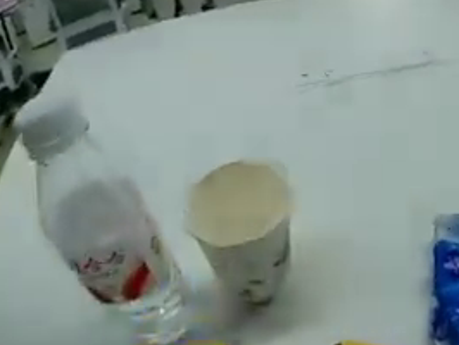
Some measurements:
Q: What gripper opening do I need for the paper cup at (238, 213)? A rough figure will do.
A: approximately 6 cm
Q: Could you tell me how long the paper cup at (238, 213) is in the real world? A rough figure will do.
A: approximately 9 cm
Q: depth of the paper cup at (238, 213)
A rough figure will do.
A: approximately 21 cm
